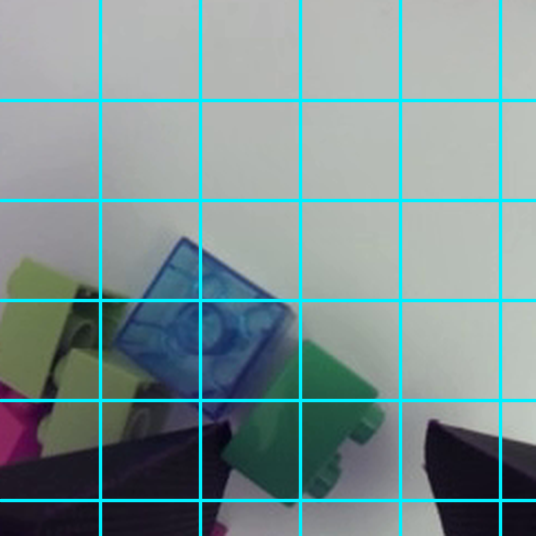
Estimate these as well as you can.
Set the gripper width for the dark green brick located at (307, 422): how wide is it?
2.1 cm.
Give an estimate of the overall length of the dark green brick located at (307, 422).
3.3 cm.
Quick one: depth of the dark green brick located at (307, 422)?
10.8 cm.
